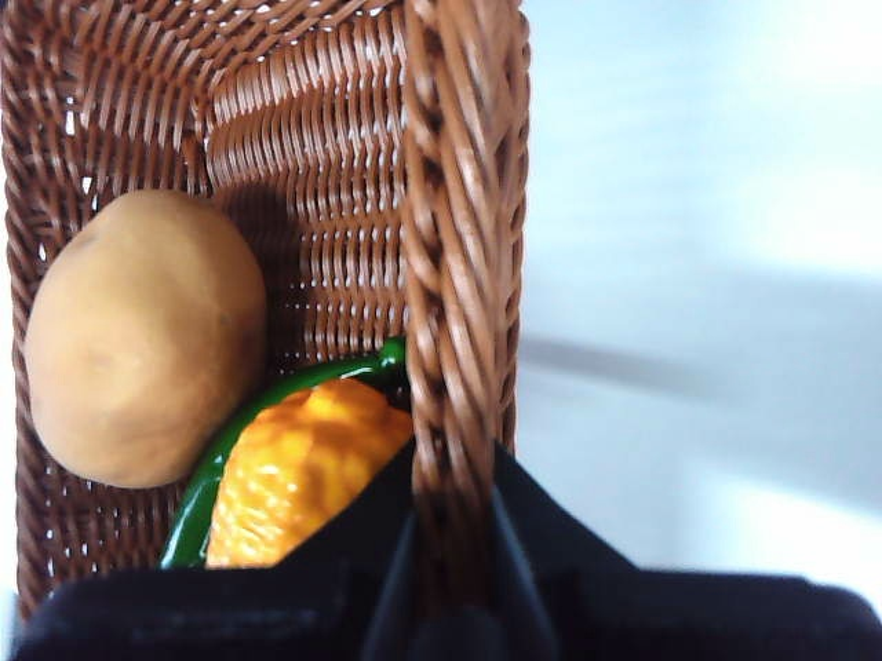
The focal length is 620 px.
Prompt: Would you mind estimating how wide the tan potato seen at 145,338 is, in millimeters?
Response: roughly 64 mm

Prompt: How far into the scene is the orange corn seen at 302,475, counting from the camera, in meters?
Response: roughly 0.138 m

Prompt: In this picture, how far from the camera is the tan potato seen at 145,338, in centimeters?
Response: roughly 16.6 cm

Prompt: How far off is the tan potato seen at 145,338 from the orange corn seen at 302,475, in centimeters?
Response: roughly 6.4 cm

